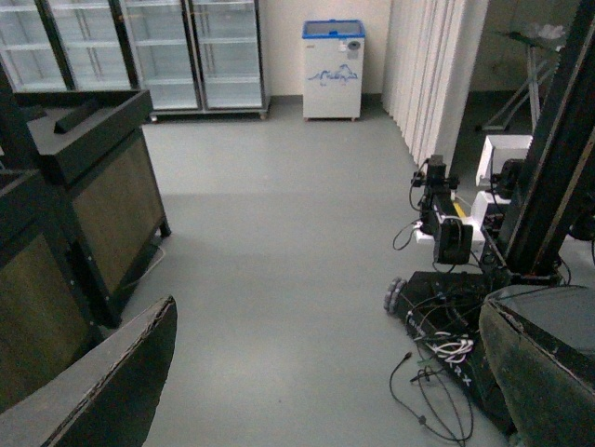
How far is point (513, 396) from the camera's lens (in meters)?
0.09

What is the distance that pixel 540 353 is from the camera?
0.257 ft

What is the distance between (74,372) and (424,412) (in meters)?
1.01

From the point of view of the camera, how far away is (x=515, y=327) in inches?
3.39

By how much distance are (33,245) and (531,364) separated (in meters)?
1.16

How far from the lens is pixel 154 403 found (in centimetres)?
8.8

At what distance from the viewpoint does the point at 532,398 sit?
0.08 m

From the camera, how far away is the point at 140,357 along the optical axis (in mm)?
80

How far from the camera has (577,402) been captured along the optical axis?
0.07m

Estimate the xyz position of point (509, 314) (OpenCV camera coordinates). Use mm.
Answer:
(52, 21, 90)

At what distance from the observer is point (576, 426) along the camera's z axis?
0.07 m

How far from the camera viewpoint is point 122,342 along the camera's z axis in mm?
78

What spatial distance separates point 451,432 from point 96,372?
1.02 metres

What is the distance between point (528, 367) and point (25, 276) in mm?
1129

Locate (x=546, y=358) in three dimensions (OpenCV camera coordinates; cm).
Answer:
(5.2, 2.7, 7.7)

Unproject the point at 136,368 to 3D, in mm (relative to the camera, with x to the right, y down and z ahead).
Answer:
(-34, 30, 78)
